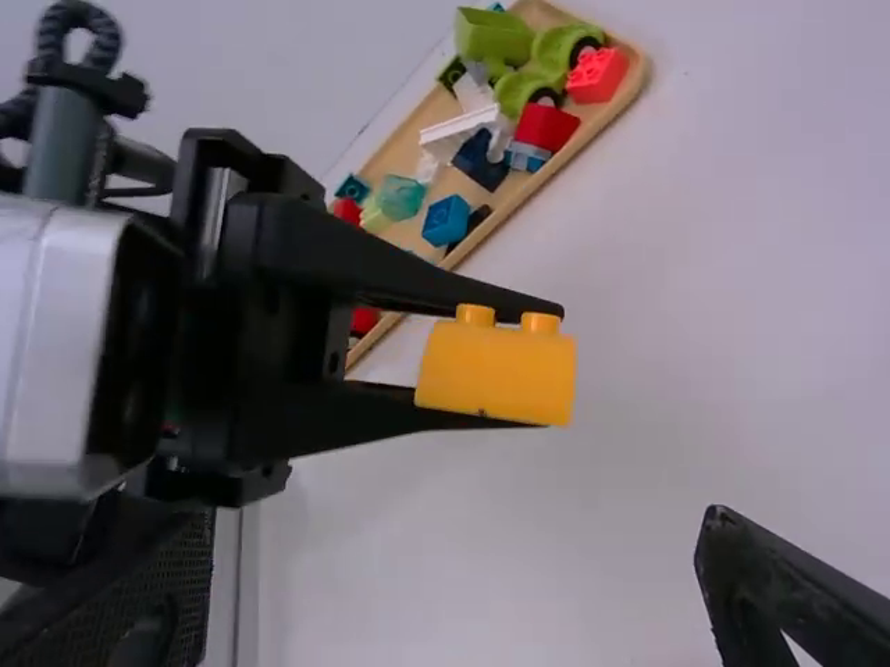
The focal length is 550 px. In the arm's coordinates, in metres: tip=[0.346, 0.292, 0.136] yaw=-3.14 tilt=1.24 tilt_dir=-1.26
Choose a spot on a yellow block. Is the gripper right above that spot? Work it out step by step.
Yellow block: at (487, 368)
Spot straight below the gripper: (764, 656)
Error right in the picture ≈ 0.003 m
Error up in the picture ≈ 0.040 m
Picture right, in the arm's axes = (cos(yaw), sin(yaw)) = (cos(-3.14), sin(-3.14)) = (-1.000, -0.002)
Picture up, in the arm's axes = (-sin(yaw), cos(yaw)) = (0.002, -1.000)
Move = error right × picture right + error up × picture up = 0.003 × (-1.000, -0.002) + 0.040 × (0.002, -1.000) = (-0.003, -0.040) m
New position = tip + move = (0.346, 0.292) + (-0.003, -0.040) = (0.343, 0.252) m
Length of the move = √((-0.003)² + (-0.040)²) = 0.040 m
Lined up (within 0.02 m)? 0.040 ≥ 0.02, so no
